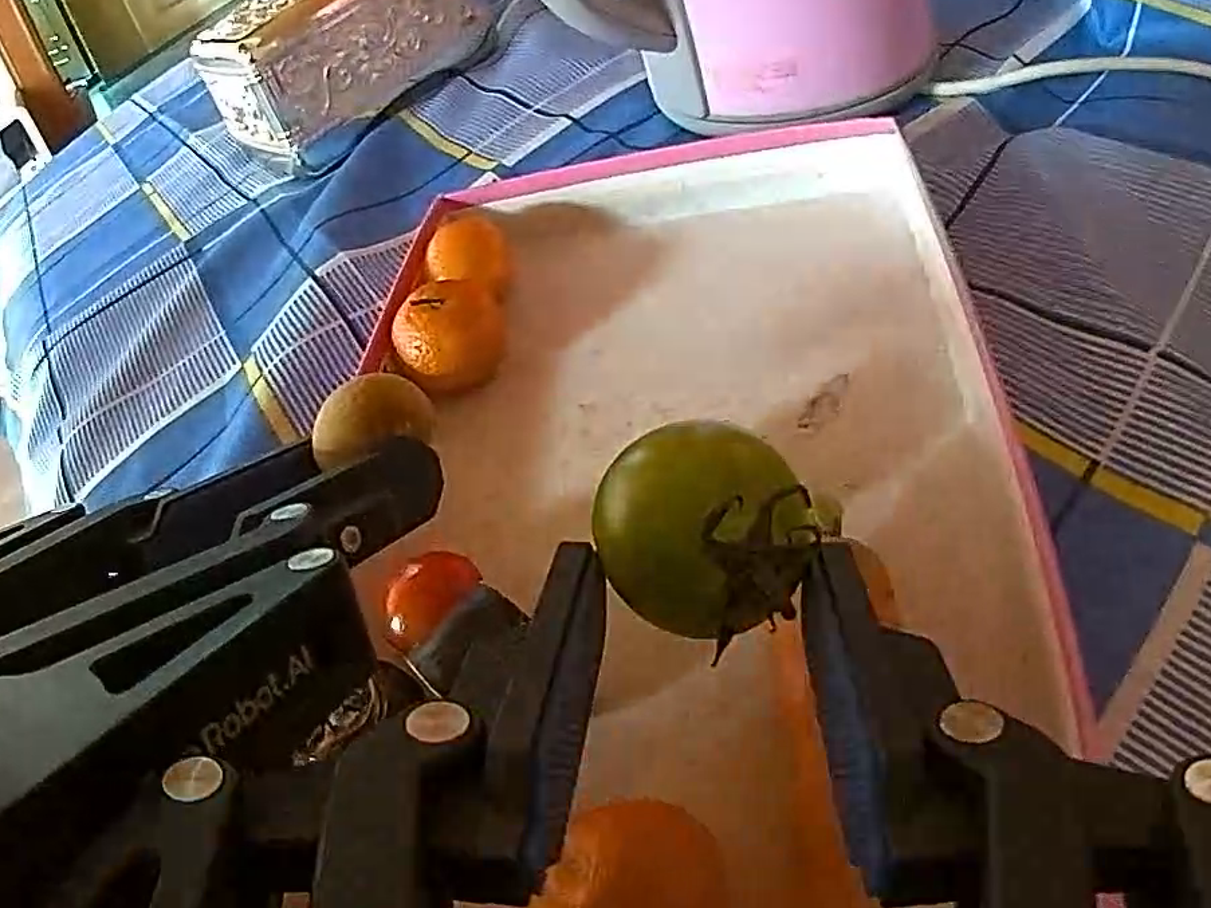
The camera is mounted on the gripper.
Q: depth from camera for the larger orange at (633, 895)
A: Estimated at 0.127 meters.
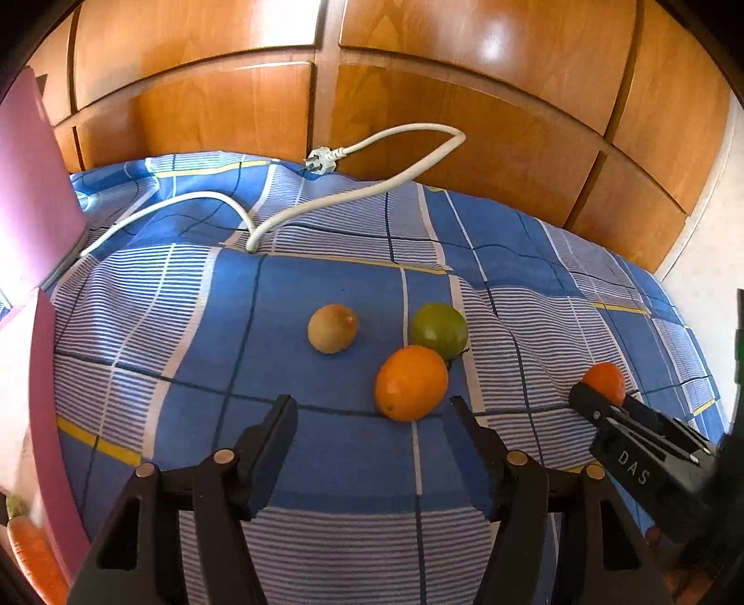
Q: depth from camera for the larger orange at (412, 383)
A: Estimated at 0.127 meters.
